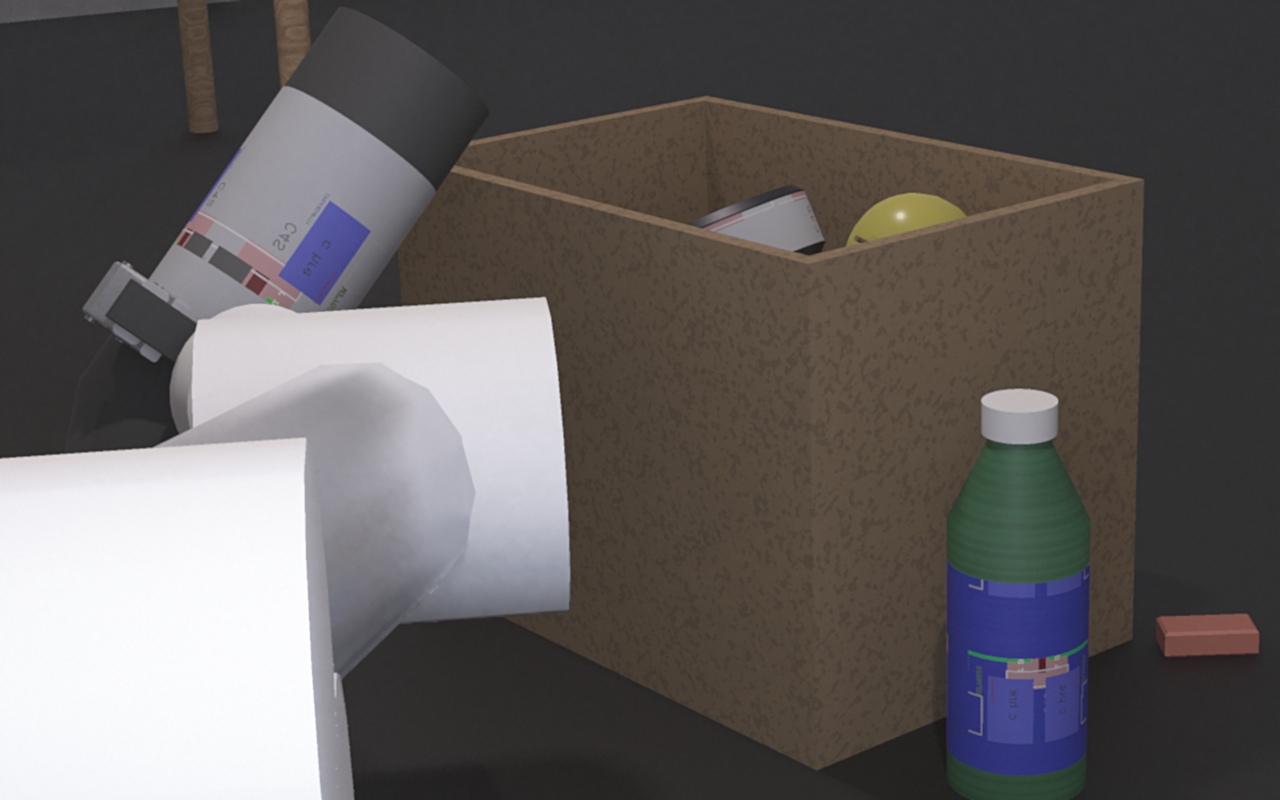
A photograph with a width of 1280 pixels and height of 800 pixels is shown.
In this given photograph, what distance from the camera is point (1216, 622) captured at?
1124 millimetres

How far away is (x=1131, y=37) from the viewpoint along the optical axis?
8.880 ft

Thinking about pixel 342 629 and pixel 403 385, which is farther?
pixel 403 385

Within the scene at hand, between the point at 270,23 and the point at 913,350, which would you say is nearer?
the point at 913,350

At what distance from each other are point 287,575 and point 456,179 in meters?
0.656

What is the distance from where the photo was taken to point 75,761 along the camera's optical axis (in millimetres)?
492

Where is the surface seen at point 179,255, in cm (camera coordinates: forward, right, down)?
(97.6, -18.5, -5.8)

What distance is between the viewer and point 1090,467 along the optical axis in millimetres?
1094

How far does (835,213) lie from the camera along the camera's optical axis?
1226 mm

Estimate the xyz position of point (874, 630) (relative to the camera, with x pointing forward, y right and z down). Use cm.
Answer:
(102.8, 9.9, 9.7)

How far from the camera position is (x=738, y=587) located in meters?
1.039

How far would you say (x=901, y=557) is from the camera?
102.8 centimetres

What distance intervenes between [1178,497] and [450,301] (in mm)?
422

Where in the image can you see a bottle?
[1017,612]

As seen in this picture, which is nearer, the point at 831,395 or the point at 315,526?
the point at 315,526

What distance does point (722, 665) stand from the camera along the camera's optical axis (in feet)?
3.480

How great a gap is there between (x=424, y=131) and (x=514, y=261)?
0.486ft

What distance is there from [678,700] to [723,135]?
0.334 metres
